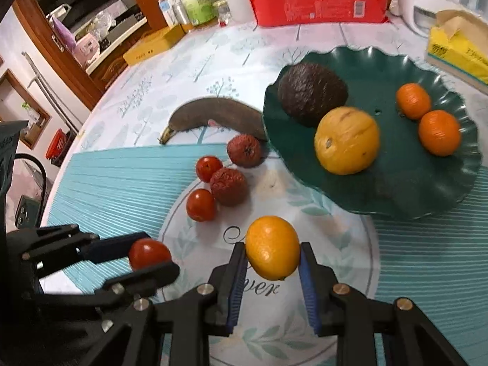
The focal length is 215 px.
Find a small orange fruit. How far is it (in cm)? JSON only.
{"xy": [272, 252], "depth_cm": 9.9}
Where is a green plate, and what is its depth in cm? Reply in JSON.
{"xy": [429, 193], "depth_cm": 14.6}
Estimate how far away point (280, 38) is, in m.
0.325
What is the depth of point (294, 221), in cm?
17.6
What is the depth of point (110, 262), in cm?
19.4
